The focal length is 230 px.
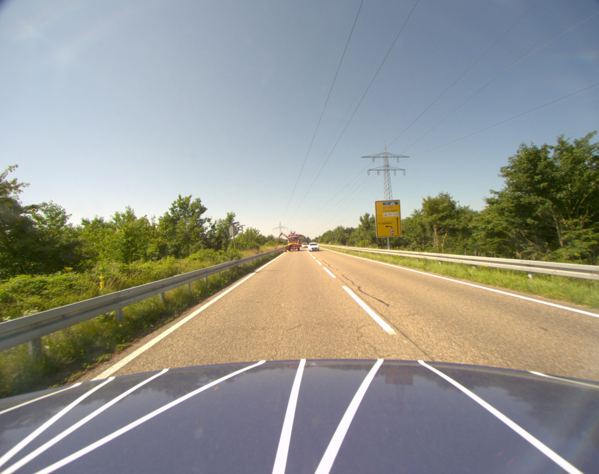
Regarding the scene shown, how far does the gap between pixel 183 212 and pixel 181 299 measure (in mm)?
33821

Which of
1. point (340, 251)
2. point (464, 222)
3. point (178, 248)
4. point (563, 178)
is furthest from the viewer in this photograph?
point (340, 251)

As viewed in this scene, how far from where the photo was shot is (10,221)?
28.8ft

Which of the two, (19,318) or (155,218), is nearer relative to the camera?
(19,318)

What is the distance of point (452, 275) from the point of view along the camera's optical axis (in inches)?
334

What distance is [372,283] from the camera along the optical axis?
8591 millimetres

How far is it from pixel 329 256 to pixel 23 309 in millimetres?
21411

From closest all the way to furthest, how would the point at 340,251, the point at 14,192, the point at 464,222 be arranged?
the point at 14,192, the point at 464,222, the point at 340,251

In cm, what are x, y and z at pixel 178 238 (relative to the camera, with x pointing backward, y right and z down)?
(-2031, -1064, 15)

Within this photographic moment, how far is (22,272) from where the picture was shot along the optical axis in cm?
937

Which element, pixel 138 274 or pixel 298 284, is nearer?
pixel 298 284

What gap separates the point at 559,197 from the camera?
1099 centimetres

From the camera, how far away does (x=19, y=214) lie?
9.28 meters

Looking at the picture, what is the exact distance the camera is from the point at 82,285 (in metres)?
7.50

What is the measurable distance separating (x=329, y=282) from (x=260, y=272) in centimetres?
512

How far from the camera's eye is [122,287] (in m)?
8.79

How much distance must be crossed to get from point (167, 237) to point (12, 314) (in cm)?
1538

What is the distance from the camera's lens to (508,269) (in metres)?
6.80

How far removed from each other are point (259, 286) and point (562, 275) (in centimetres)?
866

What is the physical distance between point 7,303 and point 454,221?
2548 cm

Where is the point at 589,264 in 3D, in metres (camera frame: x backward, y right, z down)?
(-10.15, 13.21, 1.27)

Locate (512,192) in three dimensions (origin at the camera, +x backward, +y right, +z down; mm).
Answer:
(-12612, 11833, -2440)

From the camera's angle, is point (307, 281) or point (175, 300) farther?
point (307, 281)
